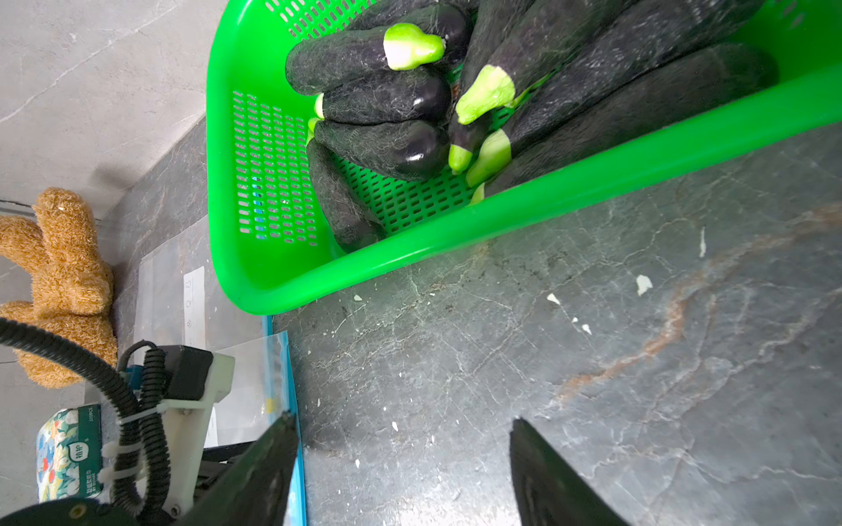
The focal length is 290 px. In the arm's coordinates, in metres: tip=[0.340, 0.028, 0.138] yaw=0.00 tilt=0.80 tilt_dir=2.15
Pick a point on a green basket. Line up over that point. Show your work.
Green basket: pixel (282, 264)
Going straight down, the gripper lands at: (497, 374)
Error right in the image: about -0.158 m
Error up in the image: about 0.076 m
Image right, in the arm's axes = (cos(yaw), sin(yaw)) = (cos(0.00), sin(0.00)) = (1.000, 0.000)
Image up, in the arm's axes = (-sin(yaw), cos(yaw)) = (0.000, 1.000)
Move = error right * image right + error up * image up = -0.158 * (1.000, 0.000) + 0.076 * (0.000, 1.000) = (-0.158, 0.076) m
Goal = tip + move = (0.340, 0.028) + (-0.158, 0.076) = (0.182, 0.104) m
Length of the move = sqrt((-0.158)^2 + 0.076^2) = 0.175 m
Lined up before the move (within 0.02 m)? 0.175 >= 0.02, so no
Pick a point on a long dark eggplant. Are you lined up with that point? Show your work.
Long dark eggplant: pixel (729, 70)
Going straight down, the gripper lands at: (497, 374)
Error right in the image: about 0.118 m
Error up in the image: about 0.137 m
Image right, in the arm's axes = (cos(yaw), sin(yaw)) = (cos(0.00), sin(0.00)) = (1.000, 0.000)
Image up, in the arm's axes = (-sin(yaw), cos(yaw)) = (0.000, 1.000)
Move = error right * image right + error up * image up = 0.118 * (1.000, 0.000) + 0.137 * (0.000, 1.000) = (0.118, 0.137) m
Goal = tip + move = (0.340, 0.028) + (0.118, 0.137) = (0.458, 0.165) m
Length of the move = sqrt(0.118^2 + 0.137^2) = 0.181 m
Lined up (within 0.02 m)? 0.181 >= 0.02, so no
